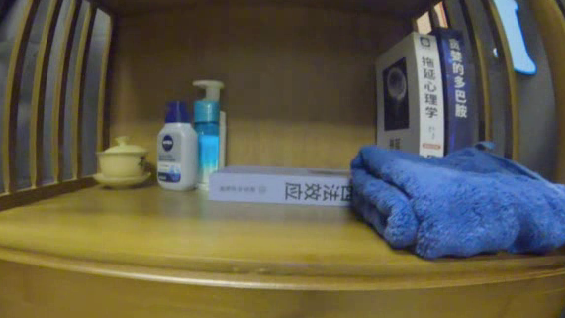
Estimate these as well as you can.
Give me the depth of the folded fluffy blue towel at 462,203.
=> 17.3 cm
distance camera the wooden countertop at 165,233
=> 21.4 cm
Checking: how far is the saucer at 124,182 from my camera right now?
=> 42.2 cm
Can you tell how far the spot at 447,246 is from the camera?
=> 16.8 cm
Could you estimate how far the spot at 359,60 is from the camera?
=> 53.9 cm
For the log: distance between the spot at 447,246 and the wooden countertop at 165,233?
=> 18.8 cm
distance camera the spot at 518,145
=> 27.3 cm
Estimate the distance between the camera and the spot at 279,50.
=> 53.4 cm
